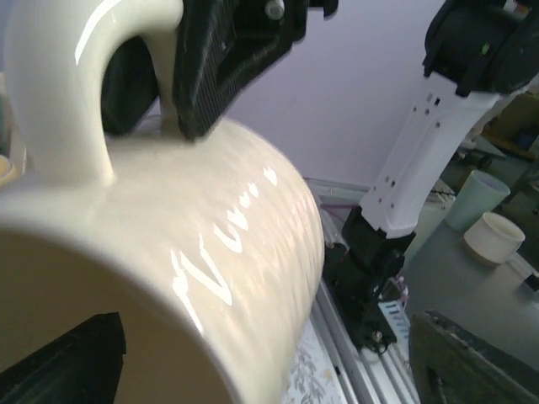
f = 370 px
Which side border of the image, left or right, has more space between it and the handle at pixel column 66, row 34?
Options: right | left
right

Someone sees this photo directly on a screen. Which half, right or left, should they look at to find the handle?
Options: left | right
left

